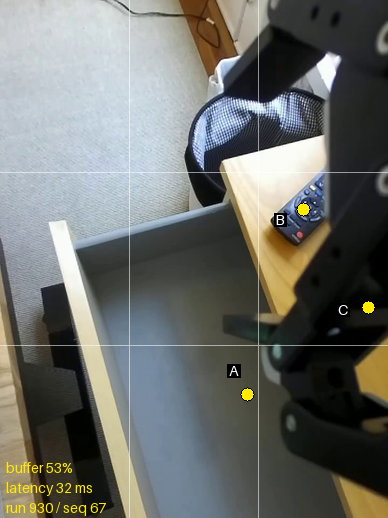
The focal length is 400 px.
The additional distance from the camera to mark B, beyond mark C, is 41 centimetres.
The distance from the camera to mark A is 69 centimetres.
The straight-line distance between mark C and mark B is 43 centimetres.
